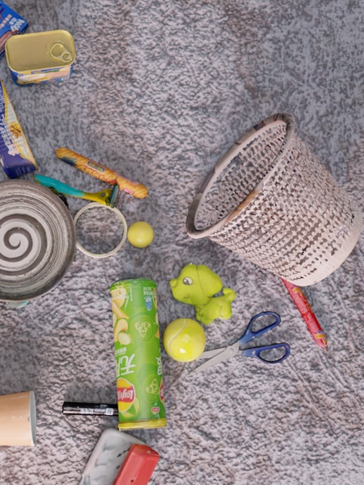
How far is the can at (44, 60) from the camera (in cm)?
114.6
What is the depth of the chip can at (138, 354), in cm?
111.0
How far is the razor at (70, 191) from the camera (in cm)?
115.6
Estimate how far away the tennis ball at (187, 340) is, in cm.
113.6
